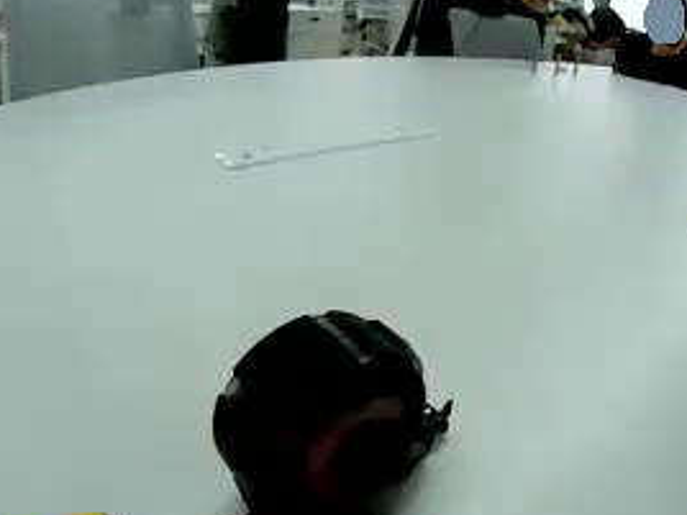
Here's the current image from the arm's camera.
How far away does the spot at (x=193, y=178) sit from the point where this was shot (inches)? about 21.4 in
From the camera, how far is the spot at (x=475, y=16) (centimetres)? about 146.4 cm
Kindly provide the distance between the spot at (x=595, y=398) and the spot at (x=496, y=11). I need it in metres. about 1.462 m
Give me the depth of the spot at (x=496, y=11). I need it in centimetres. about 145.2 cm
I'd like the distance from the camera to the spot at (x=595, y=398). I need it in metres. about 0.279 m
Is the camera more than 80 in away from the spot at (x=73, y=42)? no
